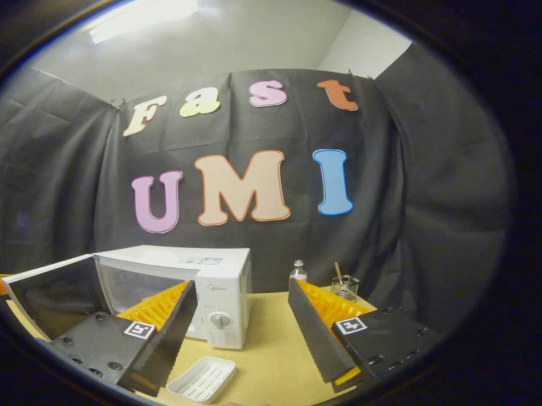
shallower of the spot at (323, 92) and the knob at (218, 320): knob at (218, 320)
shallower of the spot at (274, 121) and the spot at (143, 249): spot at (143, 249)
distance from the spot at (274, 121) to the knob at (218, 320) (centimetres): 81.8
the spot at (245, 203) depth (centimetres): 67.1
